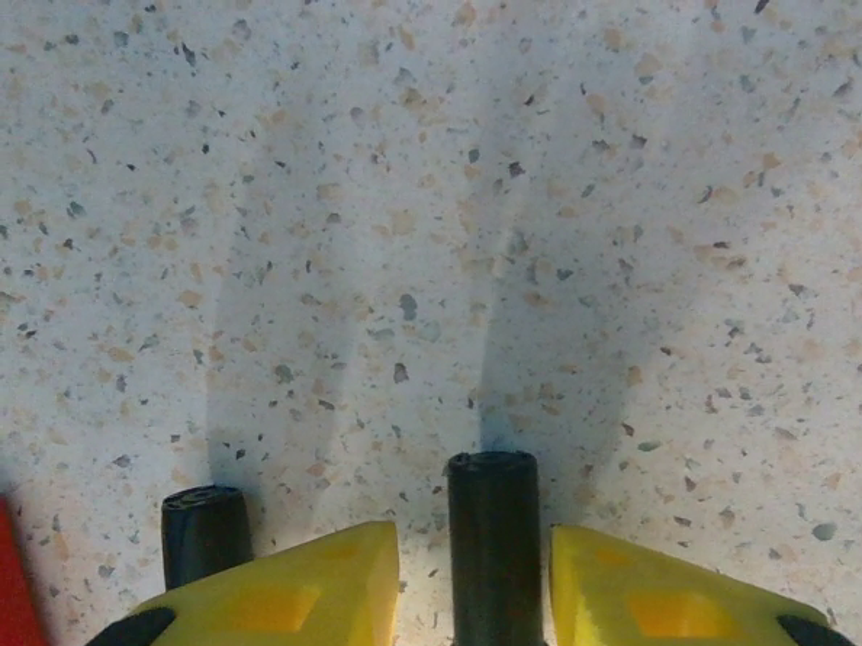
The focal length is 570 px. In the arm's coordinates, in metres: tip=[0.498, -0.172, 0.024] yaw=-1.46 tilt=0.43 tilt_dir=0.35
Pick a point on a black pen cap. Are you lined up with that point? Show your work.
Black pen cap: pixel (494, 510)
Where the gripper would land: (472, 555)
Error right in the image ≈ 0.004 m
Error up in the image ≈ 0.009 m
Image right, in the arm's axes = (cos(yaw), sin(yaw)) = (cos(-1.46), sin(-1.46)) = (0.111, -0.994)
Image up, in the arm's axes = (-sin(yaw), cos(yaw)) = (0.994, 0.111)
Move = error right * image right + error up * image up = 0.004 * (0.111, -0.994) + 0.009 * (0.994, 0.111) = (0.009, -0.003) m
Target = tip + move = (0.498, -0.172) + (0.009, -0.003) = (0.507, -0.175) m
Length of the move = sqrt(0.009^2 + (-0.003)^2) = 0.009 m
Lined up (within 0.02 m)? 0.009 < 0.02, so yes
